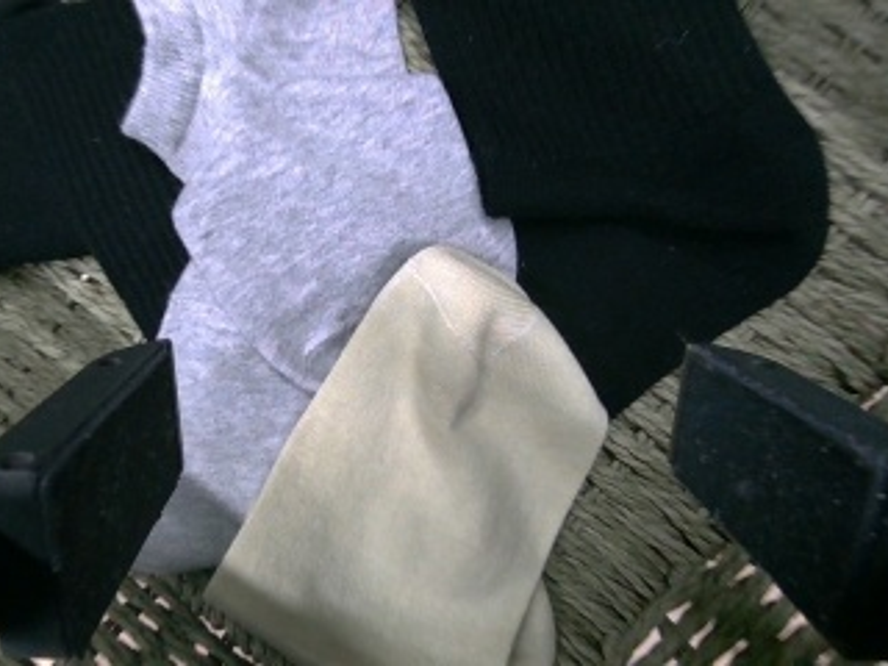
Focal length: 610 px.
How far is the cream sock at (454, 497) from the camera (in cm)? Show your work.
True span ≈ 7.2 cm
Endpoints: (304, 415), (547, 548)
Apparent span = √((547 - 304)² + (548 - 415)²) = 277 px
Depth = focal length · true span / apparent span = 610 · 7.2 / 277 = 15.9 cm
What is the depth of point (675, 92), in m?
0.149
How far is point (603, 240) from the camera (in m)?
0.154
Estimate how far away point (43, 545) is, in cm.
6.3
